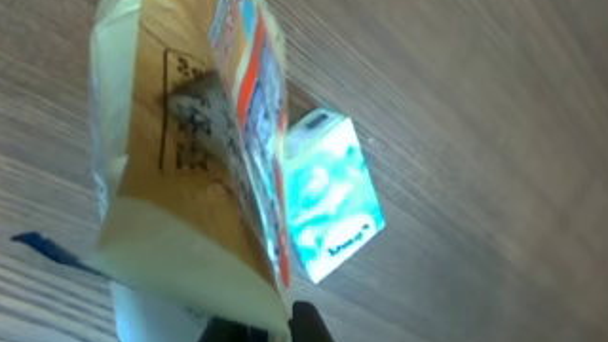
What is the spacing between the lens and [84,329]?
274mm

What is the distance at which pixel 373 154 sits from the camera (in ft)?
1.143

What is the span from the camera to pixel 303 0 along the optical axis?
28.4 cm

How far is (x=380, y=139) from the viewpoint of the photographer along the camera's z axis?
1.141ft

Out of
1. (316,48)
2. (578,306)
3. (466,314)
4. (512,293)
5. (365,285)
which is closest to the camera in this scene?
(316,48)

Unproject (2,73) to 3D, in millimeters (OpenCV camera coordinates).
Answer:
(-109, -35, 215)

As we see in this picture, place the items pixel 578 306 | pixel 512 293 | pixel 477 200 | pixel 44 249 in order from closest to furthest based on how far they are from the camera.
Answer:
pixel 44 249, pixel 477 200, pixel 512 293, pixel 578 306

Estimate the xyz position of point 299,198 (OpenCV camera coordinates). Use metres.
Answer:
(-0.003, 0.012, 0.294)

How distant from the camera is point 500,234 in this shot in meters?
0.457

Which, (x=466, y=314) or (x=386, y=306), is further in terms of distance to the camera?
(x=466, y=314)

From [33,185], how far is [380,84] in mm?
184

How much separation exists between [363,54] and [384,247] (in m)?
0.125

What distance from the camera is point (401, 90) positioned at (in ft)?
1.132

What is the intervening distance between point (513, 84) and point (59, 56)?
29.2cm

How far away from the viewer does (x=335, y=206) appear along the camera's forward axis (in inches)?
12.06

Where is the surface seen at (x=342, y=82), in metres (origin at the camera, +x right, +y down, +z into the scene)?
(0.019, -0.046, 0.317)

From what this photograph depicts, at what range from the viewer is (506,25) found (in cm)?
38.1

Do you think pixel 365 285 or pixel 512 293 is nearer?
pixel 365 285

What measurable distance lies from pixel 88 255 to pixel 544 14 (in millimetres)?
316

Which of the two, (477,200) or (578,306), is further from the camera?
(578,306)

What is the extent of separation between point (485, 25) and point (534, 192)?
15.4 cm

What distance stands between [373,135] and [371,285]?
0.099 m

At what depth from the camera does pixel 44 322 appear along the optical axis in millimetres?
261
